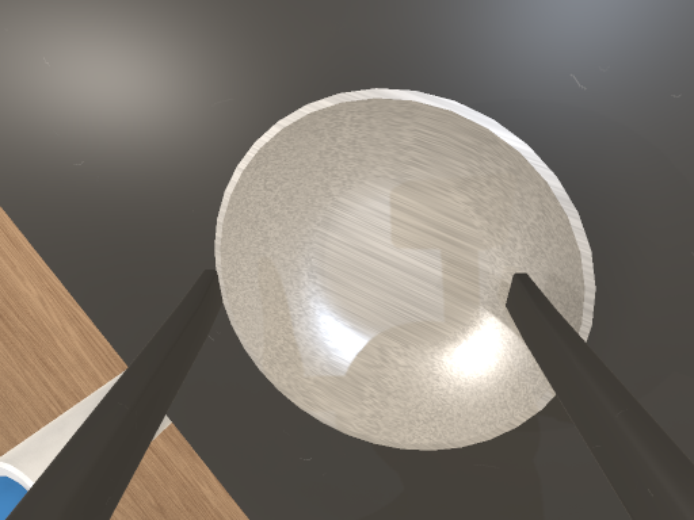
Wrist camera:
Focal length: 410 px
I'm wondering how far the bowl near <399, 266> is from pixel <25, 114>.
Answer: 0.240 m
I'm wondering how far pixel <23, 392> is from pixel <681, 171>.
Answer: 2.284 m
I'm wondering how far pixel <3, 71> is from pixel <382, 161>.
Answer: 0.235 m
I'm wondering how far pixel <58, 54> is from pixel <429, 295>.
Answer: 0.232 m
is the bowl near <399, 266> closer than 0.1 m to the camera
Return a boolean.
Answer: false
